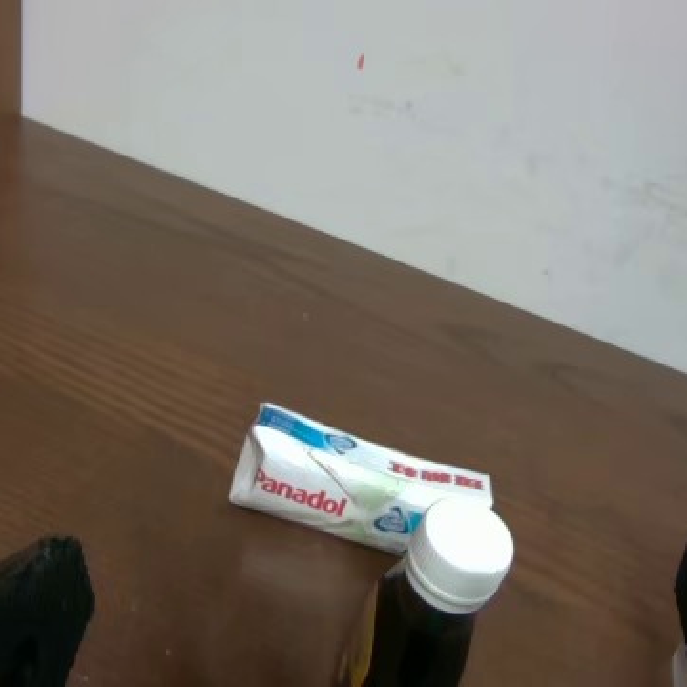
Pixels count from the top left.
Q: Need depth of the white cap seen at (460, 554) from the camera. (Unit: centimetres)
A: 18.3 centimetres, roughly.
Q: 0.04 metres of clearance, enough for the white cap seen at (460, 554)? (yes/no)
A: Yes
